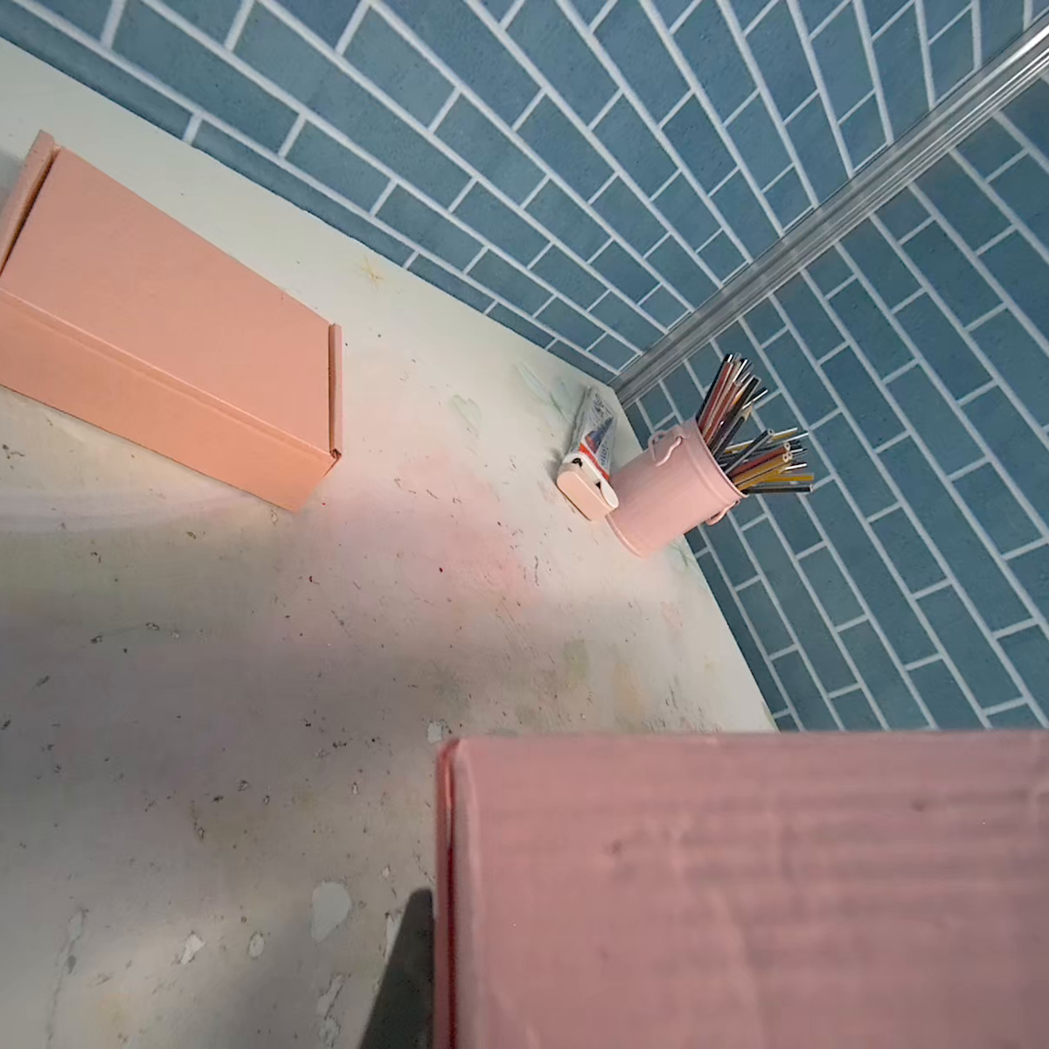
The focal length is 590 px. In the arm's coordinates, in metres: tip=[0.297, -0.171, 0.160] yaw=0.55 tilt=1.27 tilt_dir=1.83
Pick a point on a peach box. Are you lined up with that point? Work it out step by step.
Peach box: at (121, 322)
Going straight down, the gripper lands at: (446, 915)
Gap right in the picture ~ -0.084 m
Gap up in the picture ~ 0.212 m
Picture right, in the arm's axes = (cos(yaw), sin(yaw)) = (cos(0.55), sin(0.55)) = (0.853, 0.523)
Picture up, in the arm's axes = (-sin(yaw), cos(yaw)) = (-0.523, 0.853)
Move = gap right * picture right + gap up * picture up = -0.084 * (0.853, 0.523) + 0.212 * (-0.523, 0.853) = (-0.183, 0.137) m
New position = tip + move = (0.297, -0.171) + (-0.183, 0.137) = (0.114, -0.034) m
Length of the move = sqrt((-0.183)**2 + 0.137**2) = 0.229 m
Lined up (within 0.02 m)? 0.229 >= 0.02, so no
